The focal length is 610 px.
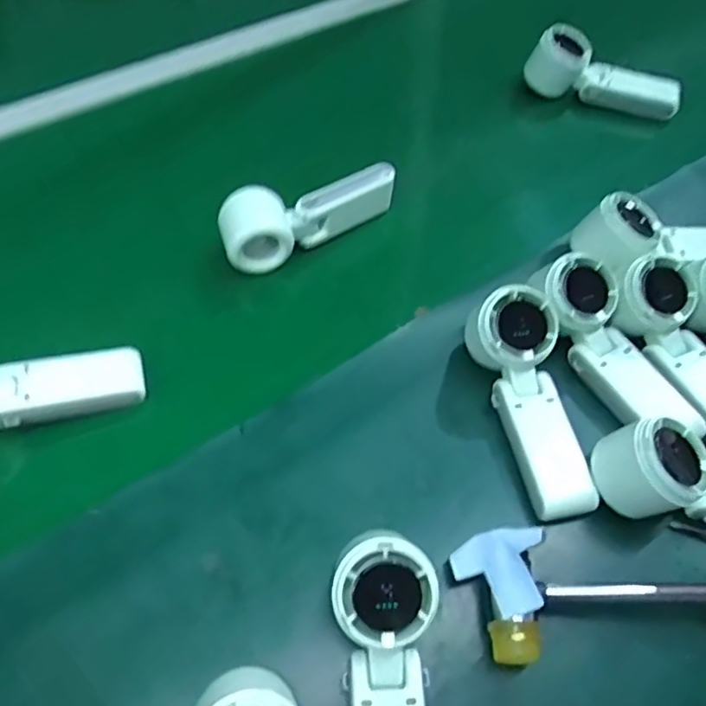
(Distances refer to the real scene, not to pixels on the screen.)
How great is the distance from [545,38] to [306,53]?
0.495 meters

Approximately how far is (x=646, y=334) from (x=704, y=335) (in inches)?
2.13

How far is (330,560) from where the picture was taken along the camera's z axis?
39.0 cm

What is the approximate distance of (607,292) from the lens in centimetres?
46.5

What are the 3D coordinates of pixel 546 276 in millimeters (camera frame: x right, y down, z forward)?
(150, -59, 473)

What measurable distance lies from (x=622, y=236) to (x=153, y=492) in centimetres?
40.2

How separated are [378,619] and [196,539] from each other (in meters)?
0.133

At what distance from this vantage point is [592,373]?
46.0 cm

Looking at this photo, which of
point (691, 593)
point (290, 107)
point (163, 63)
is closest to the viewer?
point (691, 593)

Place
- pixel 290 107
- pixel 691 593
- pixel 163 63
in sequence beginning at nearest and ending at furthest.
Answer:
pixel 691 593, pixel 163 63, pixel 290 107

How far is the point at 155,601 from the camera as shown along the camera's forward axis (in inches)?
14.77

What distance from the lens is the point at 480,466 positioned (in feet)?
1.403

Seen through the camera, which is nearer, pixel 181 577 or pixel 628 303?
pixel 181 577

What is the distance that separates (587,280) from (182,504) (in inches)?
13.35

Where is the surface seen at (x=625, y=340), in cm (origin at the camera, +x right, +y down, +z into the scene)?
(20.7, -1.0, 46.2)

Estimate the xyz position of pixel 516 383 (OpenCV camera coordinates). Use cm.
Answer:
(11.9, 2.2, 44.6)

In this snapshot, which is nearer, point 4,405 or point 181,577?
point 181,577

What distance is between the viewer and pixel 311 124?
3.816 feet

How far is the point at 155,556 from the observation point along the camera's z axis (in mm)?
391

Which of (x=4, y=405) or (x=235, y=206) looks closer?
(x=4, y=405)

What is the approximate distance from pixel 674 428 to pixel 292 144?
39.18 inches

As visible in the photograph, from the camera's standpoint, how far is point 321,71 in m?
1.063

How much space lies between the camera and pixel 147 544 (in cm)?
39.6
